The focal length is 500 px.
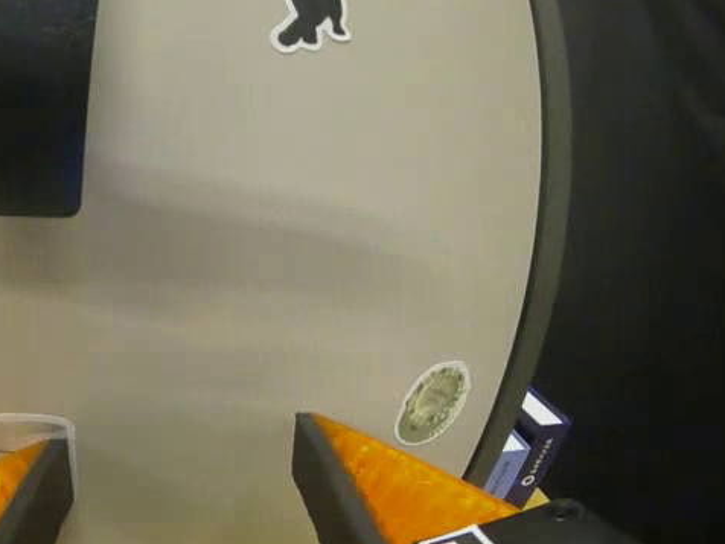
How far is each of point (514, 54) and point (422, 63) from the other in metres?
0.055

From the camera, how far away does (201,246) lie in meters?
0.141

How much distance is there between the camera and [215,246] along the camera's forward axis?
0.143m

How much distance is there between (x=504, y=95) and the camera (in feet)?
0.620

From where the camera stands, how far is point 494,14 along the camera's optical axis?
0.180 meters

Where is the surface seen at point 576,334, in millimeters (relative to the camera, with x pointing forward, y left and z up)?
(834, -406, -131)

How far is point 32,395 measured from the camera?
12.4 centimetres

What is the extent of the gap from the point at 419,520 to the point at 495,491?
38.7 centimetres

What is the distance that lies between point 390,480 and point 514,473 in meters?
0.367

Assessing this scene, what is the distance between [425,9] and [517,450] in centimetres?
39.9

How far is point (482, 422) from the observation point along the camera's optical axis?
0.230 metres

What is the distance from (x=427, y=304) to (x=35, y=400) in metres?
0.146

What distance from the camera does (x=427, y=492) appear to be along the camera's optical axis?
11.1 cm

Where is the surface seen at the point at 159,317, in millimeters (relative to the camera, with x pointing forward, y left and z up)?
(139, 61, -17)

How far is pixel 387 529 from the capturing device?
96mm

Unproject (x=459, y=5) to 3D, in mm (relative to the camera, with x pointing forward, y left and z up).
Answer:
(170, -50, 116)

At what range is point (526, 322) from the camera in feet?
0.735

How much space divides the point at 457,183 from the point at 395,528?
5.33 inches
